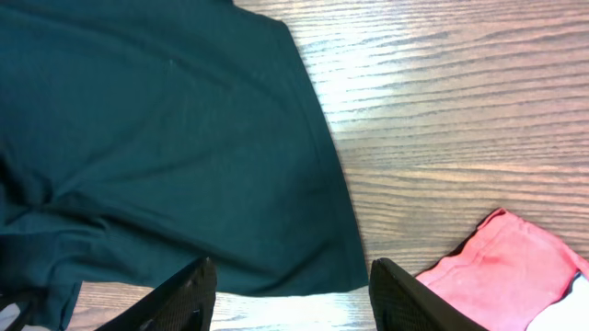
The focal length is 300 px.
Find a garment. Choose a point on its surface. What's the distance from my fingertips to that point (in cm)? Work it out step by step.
Where the fingertips would meet: at (291, 273), depth ~ 9.5 cm
Garment: at (503, 277), depth ~ 27.4 cm
Ahead = object depth - fingertip depth = 27.4 - 9.5 = 17.9 cm
Right of the fingertips ~ 19.7 cm
Down from the fingertips ~ 7.0 cm
Straight-line distance = sqrt(ahead**2 + right**2 + down**2) = sqrt(17.9**2 + 19.7**2 + 7.0**2) = 27.5 cm
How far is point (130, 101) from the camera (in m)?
0.303
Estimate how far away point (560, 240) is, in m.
0.266
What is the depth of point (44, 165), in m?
0.328
